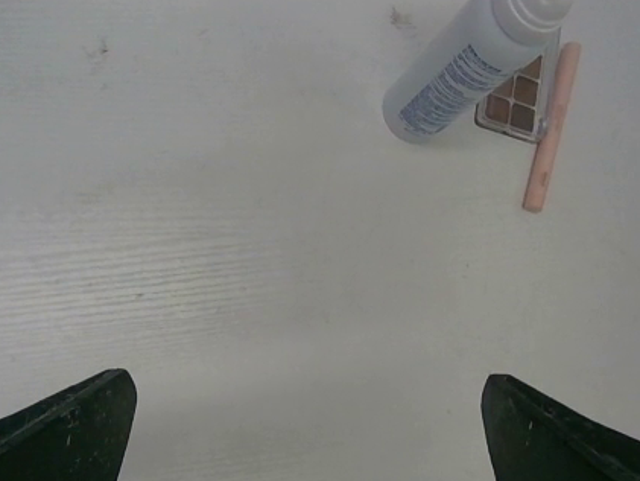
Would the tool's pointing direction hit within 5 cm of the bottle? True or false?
False
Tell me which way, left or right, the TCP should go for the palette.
Right
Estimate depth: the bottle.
26.9 cm
